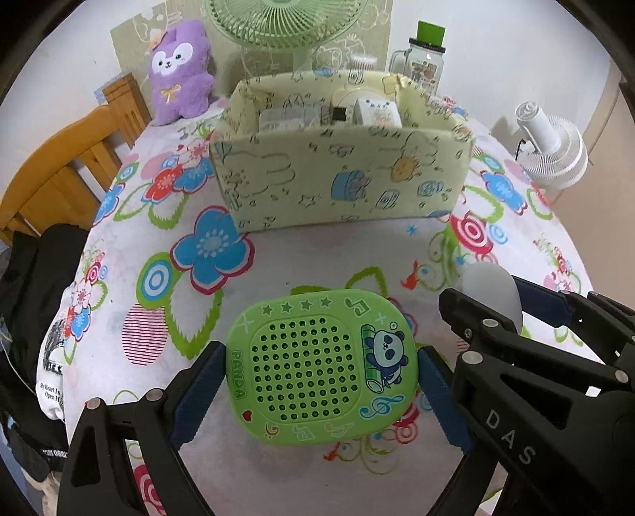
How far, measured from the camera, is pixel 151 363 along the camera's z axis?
0.157 m

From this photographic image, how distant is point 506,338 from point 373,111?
24.0 cm

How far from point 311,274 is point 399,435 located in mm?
140

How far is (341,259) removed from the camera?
20.1 cm

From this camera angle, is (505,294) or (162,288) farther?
(162,288)

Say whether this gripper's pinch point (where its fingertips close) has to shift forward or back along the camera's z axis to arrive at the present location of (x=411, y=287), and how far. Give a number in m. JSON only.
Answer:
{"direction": "forward", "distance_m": 0.059}

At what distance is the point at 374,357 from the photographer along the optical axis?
0.106 metres

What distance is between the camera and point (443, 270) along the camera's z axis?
19.7 cm

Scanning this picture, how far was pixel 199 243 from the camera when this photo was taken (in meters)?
0.209

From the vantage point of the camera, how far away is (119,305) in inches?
7.04

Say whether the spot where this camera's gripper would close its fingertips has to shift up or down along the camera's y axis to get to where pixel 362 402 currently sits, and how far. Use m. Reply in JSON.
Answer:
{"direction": "down", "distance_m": 0.021}

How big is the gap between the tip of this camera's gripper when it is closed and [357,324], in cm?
2.9

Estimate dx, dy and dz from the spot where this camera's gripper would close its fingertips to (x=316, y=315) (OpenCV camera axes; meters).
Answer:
(-0.002, -0.017, -0.017)

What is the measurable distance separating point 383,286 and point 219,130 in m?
0.171

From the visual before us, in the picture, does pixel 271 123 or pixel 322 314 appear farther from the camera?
pixel 271 123

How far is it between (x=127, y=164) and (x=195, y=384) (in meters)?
0.429

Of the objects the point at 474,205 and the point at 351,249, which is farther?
the point at 474,205

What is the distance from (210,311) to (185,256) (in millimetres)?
65

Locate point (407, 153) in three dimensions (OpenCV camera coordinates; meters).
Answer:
(0.060, -0.085, 0.146)

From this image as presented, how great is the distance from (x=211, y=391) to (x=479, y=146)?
0.470 m

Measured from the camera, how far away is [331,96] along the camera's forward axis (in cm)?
22.2

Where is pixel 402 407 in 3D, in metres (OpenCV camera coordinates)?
(0.037, 0.059, 0.095)

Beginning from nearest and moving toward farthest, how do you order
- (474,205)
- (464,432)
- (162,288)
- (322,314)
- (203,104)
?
(464,432)
(322,314)
(162,288)
(474,205)
(203,104)

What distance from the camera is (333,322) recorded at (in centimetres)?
11.2

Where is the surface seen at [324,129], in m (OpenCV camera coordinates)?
(0.003, -0.090, 0.129)

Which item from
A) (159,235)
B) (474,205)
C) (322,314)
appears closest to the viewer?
(322,314)

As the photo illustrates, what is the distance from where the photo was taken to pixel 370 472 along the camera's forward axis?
0.413 ft
